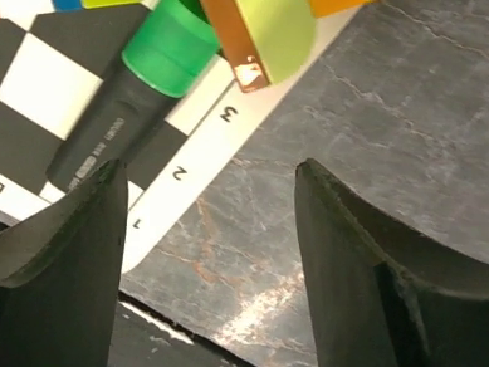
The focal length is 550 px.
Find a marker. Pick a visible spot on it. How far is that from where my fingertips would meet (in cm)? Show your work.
Where the fingertips would meet: pixel (211, 168), depth ≈ 15.0 cm
Marker: pixel (166, 55), depth ≈ 18.4 cm
Forward = object depth − fingertip depth = 18.4 − 15.0 = 3.4 cm
Right of the fingertips ≈ -1.5 cm
Down from the fingertips ≈ -3.4 cm
Straight-line distance = √(forward² + right² + down²) = √(3.4² + (-1.5)² + (-3.4)²) = 5.0 cm
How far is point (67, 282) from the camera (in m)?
0.084
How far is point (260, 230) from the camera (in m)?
0.240
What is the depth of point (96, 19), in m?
0.201
